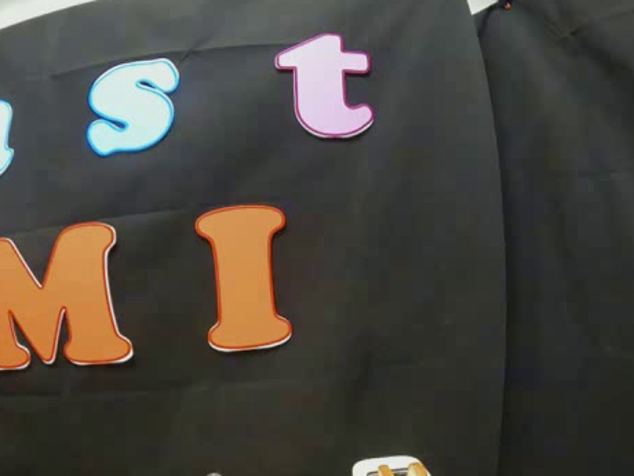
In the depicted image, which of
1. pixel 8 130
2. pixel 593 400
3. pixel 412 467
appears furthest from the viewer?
pixel 8 130

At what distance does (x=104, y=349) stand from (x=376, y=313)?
56.7 cm

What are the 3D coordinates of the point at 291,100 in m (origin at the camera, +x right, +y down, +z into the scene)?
(-0.056, -0.329, 0.881)

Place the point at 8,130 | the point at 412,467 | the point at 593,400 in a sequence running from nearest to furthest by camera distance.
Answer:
1. the point at 412,467
2. the point at 593,400
3. the point at 8,130

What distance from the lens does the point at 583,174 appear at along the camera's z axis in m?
0.75

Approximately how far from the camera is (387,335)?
87.3 centimetres

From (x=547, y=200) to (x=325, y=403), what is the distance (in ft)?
2.21

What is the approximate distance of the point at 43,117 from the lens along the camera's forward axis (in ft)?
2.65

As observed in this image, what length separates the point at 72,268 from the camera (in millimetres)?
792

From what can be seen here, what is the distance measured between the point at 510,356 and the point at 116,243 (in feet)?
2.91

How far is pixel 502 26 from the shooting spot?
93.8cm

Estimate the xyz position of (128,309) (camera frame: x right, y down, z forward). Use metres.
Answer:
(-0.375, 0.145, 0.808)

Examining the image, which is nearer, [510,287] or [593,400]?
[593,400]

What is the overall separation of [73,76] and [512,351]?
121.1 cm

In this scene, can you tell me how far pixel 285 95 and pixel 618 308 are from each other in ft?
2.61

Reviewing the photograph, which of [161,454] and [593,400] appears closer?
[593,400]

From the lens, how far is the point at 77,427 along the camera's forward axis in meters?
0.77

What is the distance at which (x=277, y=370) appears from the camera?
840mm

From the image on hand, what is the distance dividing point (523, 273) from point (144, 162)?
0.83 meters

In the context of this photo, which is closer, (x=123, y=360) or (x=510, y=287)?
(x=123, y=360)

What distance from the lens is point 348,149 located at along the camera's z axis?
35.08 inches

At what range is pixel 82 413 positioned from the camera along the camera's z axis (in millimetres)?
776

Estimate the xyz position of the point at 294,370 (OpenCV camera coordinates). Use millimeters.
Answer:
(-48, 298, 844)
